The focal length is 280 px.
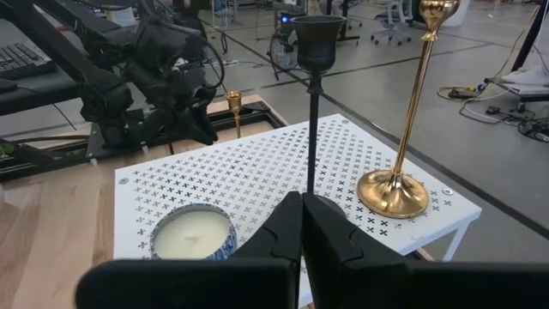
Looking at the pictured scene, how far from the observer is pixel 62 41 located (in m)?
0.539

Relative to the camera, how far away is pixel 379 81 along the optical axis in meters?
3.155

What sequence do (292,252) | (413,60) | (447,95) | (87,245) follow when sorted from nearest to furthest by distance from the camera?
(292,252), (87,245), (447,95), (413,60)

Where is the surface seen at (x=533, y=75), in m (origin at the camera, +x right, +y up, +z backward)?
(2.252, 0.702, -2.420)

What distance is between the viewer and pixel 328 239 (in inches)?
2.65

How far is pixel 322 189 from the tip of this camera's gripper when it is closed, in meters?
0.186

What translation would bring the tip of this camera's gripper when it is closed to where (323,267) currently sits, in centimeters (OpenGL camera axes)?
(0.2, -1.0, 3.8)

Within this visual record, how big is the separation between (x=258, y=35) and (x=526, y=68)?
3.429 metres

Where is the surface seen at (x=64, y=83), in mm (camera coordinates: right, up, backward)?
(-643, 221, -852)

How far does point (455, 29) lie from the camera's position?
15.308ft

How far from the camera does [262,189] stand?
294 millimetres

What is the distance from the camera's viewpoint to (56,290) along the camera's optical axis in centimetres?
36.6

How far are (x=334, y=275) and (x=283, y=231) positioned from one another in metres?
0.016

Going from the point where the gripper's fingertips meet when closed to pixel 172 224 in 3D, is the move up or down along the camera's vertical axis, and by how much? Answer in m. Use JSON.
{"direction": "down", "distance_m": 0.034}

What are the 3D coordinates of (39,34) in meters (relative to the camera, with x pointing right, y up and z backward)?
(-0.440, 0.226, -0.520)

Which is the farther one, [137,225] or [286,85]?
[286,85]

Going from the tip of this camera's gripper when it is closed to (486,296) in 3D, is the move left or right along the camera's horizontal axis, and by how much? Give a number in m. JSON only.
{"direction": "right", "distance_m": 0.017}

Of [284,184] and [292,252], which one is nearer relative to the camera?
[292,252]

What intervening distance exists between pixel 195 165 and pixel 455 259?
144.3 centimetres

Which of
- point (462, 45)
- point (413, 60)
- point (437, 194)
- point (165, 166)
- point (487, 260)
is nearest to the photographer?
point (437, 194)

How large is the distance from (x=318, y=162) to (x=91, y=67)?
503 mm

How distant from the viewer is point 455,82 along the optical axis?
3027 mm

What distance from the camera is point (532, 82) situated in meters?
2.415

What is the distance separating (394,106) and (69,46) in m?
2.601

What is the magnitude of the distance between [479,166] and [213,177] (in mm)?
2147

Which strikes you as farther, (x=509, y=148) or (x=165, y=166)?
(x=509, y=148)

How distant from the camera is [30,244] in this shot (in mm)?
428
